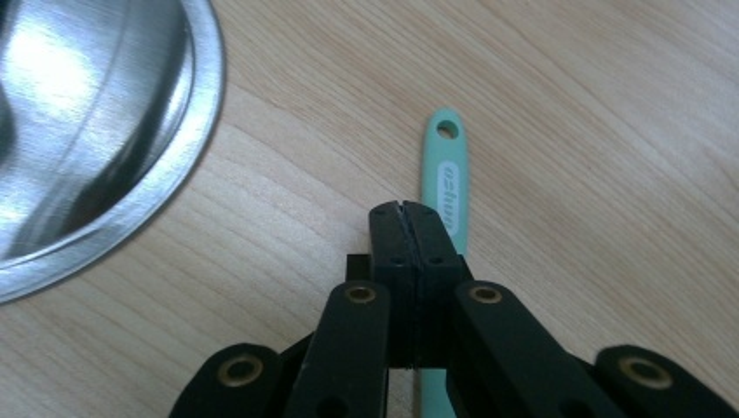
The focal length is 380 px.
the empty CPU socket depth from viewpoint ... can't see any empty CPU socket
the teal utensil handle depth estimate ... 5in
